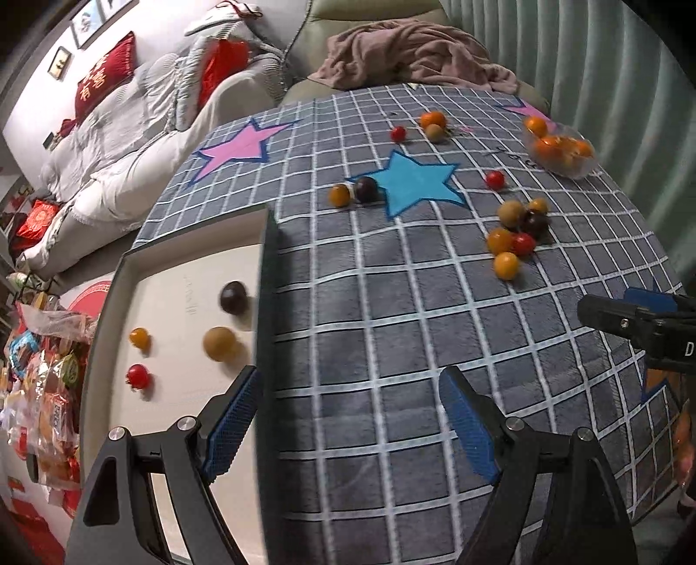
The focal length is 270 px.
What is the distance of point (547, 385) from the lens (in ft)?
0.47

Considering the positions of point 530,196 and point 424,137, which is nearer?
point 530,196

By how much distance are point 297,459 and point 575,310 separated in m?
0.24

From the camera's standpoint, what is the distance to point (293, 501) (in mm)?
131

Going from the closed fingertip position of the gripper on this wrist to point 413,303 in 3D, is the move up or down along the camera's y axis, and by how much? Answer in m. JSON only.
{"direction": "up", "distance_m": 0.030}

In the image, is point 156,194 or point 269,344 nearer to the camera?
point 269,344

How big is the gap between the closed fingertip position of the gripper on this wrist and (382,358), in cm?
5.0

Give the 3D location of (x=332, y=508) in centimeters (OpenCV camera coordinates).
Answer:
(-1.1, 13.0, 12.7)

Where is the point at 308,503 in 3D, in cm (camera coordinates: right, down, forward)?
(-2.7, 12.9, 13.0)

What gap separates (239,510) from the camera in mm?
126

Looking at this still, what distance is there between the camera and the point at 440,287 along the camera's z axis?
19.6 centimetres

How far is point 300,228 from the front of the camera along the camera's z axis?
251 millimetres

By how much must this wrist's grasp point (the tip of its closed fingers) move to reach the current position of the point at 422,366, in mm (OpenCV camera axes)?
(47, 11, 38)

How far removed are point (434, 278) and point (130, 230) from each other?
153.8 cm

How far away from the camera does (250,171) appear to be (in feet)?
1.09

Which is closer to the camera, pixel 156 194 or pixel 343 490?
pixel 343 490

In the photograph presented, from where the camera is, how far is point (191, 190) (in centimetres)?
34.3

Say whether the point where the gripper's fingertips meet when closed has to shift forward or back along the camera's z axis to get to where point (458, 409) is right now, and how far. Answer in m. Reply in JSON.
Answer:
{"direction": "back", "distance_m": 0.041}

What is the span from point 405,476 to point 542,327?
0.14 m

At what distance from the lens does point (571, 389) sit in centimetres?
13.7

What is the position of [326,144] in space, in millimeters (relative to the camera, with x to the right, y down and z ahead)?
(-36, -220, 339)

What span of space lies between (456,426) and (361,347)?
99 mm

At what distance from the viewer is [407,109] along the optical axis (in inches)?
15.15

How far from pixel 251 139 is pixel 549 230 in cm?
47.9

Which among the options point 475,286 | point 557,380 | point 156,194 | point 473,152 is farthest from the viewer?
point 156,194

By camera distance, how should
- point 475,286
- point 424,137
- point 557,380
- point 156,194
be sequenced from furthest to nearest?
1. point 156,194
2. point 424,137
3. point 475,286
4. point 557,380

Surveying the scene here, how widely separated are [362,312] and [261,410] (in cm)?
9.8
